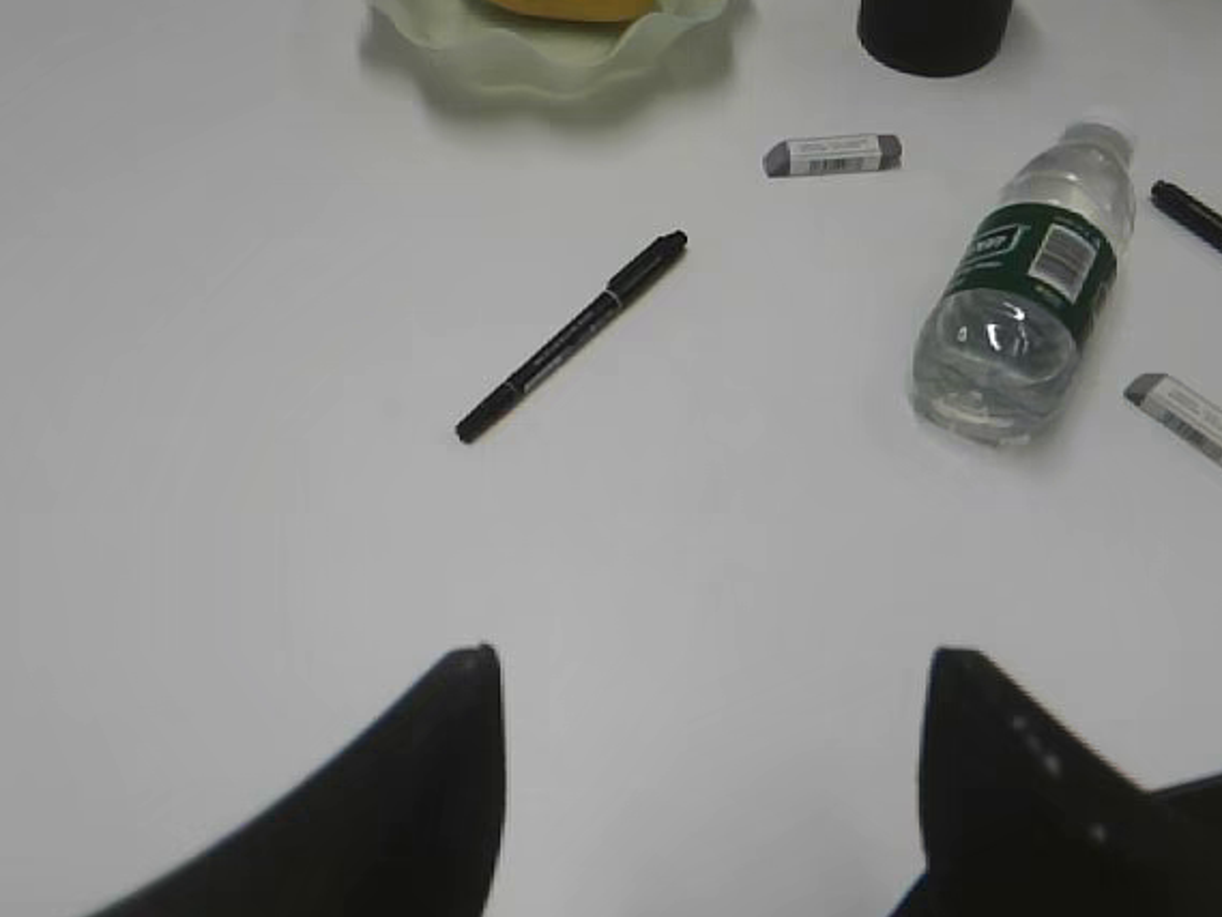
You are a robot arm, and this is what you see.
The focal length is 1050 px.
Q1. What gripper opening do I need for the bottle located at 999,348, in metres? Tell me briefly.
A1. Looks like 0.053 meters.

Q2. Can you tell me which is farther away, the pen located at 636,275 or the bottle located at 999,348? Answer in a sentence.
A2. The pen sits farther back.

